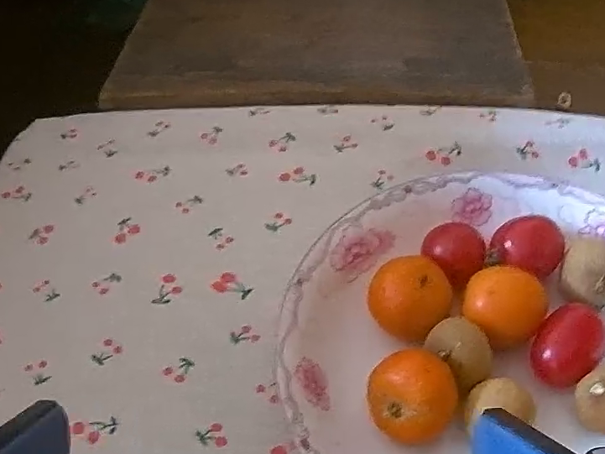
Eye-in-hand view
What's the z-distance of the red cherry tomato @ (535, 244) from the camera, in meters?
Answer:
0.246 meters
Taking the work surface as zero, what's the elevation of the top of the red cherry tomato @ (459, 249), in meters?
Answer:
0.029 meters
